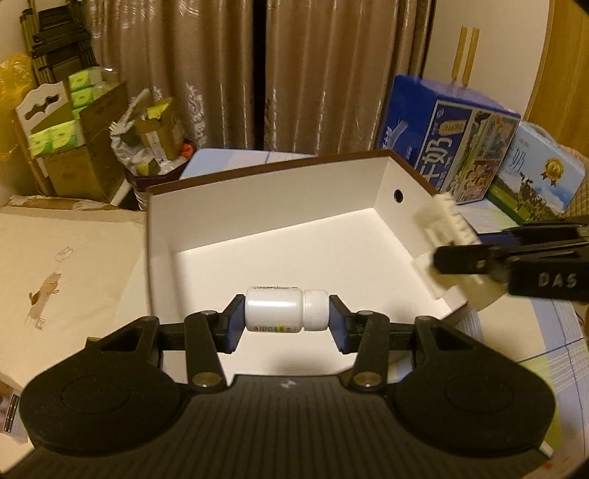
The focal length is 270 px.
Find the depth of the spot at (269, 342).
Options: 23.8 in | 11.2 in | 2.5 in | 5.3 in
11.2 in

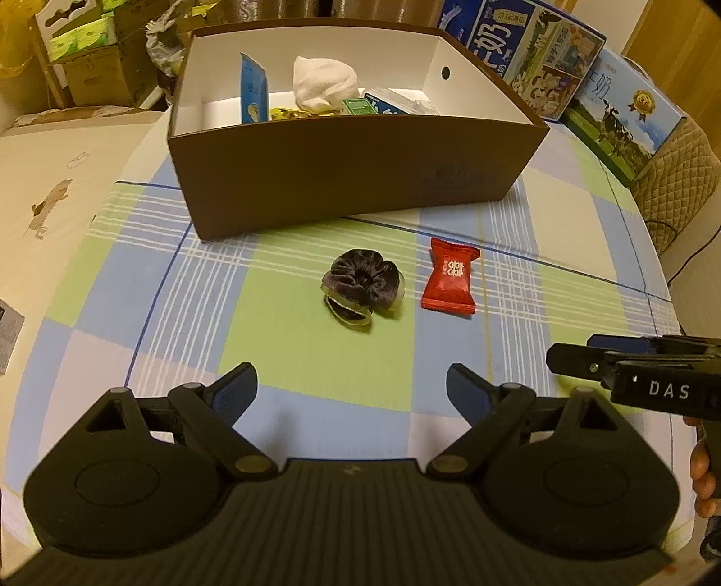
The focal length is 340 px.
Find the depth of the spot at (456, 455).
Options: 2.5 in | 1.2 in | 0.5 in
2.5 in

